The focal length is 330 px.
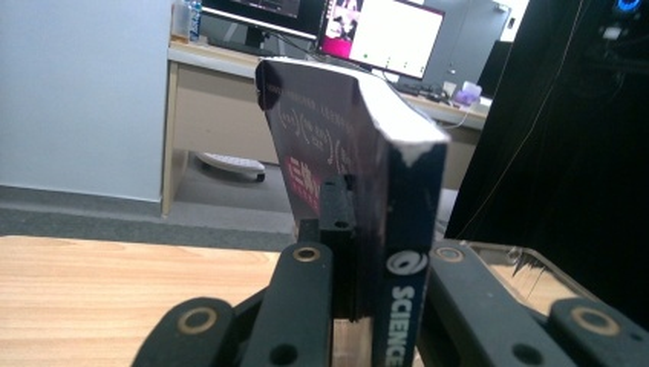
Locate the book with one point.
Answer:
(360,175)

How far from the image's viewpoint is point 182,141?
4.536 ft

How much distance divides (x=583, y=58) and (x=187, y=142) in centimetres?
158.5

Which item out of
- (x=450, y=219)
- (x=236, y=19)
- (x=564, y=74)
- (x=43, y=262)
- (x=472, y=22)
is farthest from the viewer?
(x=472, y=22)

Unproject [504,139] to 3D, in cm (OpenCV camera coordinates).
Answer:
(80.1, -19.7, 147.5)

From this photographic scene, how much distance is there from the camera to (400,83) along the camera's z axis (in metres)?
1.748

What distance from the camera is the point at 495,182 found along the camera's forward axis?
1.503 metres

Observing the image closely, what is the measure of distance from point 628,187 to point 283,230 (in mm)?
1369

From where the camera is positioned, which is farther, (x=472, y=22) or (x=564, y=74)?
(x=472, y=22)

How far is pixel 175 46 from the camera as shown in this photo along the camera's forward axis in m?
1.205

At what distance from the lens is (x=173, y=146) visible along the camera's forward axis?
138.2cm

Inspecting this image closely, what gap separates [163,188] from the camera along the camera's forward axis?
144.7 cm

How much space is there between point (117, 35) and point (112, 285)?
113.5cm

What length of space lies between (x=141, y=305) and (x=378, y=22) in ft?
5.256

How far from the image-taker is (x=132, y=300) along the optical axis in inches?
12.71

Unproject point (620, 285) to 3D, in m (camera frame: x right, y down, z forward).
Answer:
(1.030, 0.353, 1.149)

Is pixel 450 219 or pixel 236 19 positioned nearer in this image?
pixel 236 19

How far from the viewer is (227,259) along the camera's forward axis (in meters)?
0.413
